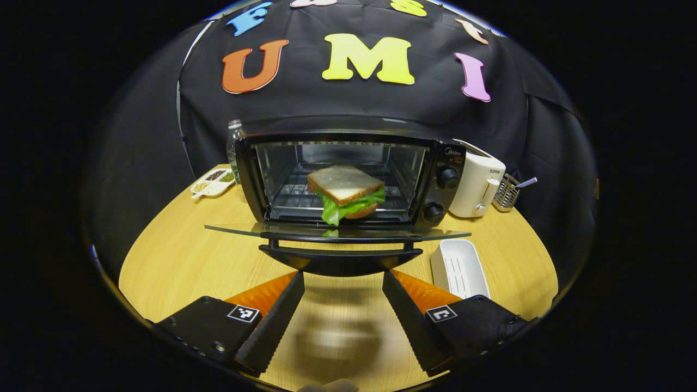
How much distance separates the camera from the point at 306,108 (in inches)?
22.01

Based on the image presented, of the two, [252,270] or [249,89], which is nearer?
[252,270]

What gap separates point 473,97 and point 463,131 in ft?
0.657

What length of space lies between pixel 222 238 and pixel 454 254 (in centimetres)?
44.4

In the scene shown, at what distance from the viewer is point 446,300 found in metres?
0.079

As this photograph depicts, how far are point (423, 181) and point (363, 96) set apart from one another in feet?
1.652

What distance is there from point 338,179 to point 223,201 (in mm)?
336

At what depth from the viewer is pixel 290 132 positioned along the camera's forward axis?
20.2 centimetres

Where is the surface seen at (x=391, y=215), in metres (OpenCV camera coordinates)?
(0.078, 0.031, 0.294)

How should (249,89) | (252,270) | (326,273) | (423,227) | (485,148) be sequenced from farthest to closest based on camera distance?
(485,148) > (249,89) > (423,227) > (252,270) > (326,273)

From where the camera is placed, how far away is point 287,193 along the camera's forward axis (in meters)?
0.343

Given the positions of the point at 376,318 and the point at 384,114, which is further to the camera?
the point at 384,114

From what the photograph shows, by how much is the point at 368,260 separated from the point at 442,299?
2.46 inches

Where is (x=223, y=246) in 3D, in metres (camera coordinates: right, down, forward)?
(-0.244, 0.105, 0.270)

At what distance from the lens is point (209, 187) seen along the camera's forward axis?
0.409 metres

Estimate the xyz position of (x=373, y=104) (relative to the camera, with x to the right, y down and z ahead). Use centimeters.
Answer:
(10.0, -40.5, 55.1)

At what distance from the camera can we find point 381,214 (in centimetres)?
29.5

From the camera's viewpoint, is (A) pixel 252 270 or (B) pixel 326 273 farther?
(A) pixel 252 270

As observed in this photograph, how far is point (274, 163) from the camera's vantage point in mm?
301

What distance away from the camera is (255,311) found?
0.216 ft

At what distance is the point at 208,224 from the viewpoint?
0.314 meters

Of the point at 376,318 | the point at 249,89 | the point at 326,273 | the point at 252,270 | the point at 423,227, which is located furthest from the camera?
the point at 249,89

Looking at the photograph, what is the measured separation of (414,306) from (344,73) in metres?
0.729
